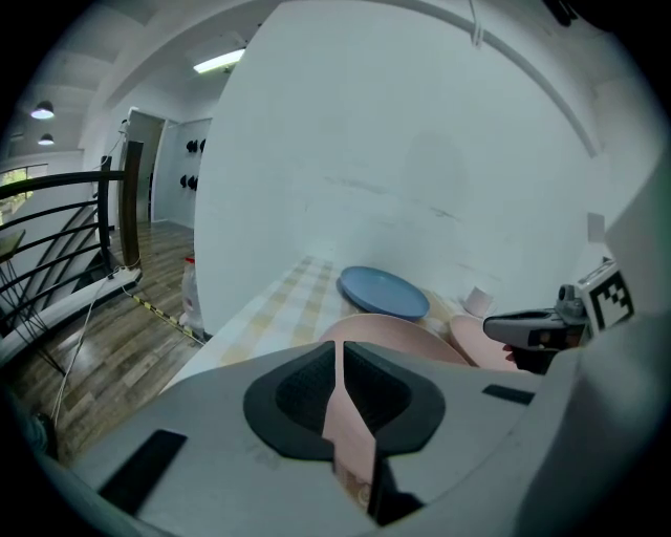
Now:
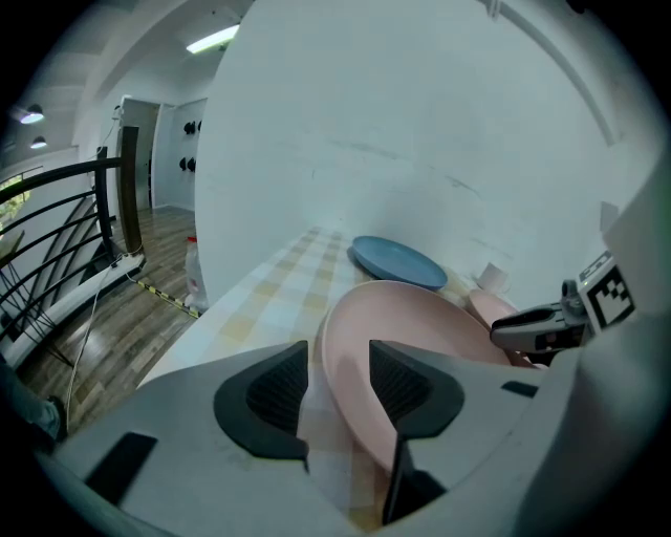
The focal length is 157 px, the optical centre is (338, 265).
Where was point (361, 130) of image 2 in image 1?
[350, 167]
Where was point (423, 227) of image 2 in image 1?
[408, 255]
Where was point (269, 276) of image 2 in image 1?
[264, 308]
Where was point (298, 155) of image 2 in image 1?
[292, 189]
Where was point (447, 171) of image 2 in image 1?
[430, 203]
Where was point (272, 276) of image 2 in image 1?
[266, 308]
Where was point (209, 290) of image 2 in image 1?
[203, 311]
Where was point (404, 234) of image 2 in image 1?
[390, 263]
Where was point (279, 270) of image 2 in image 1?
[272, 301]
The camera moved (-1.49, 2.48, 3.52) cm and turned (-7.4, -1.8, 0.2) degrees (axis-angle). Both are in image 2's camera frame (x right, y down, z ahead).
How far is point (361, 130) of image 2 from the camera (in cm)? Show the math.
Same point in image 1: (350, 167)
Lens distortion: too large to triangulate
Depth ≈ 37.8 cm
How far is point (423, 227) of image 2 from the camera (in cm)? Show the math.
Same point in image 1: (408, 255)
Lens distortion: small
Corrected for the turn = (408, 255) rotated by (7.4, 1.8, -0.2) degrees = (415, 234)
Parallax in x = 415 − 423 = -8 px, too small to triangulate
Depth ≈ 47.6 cm
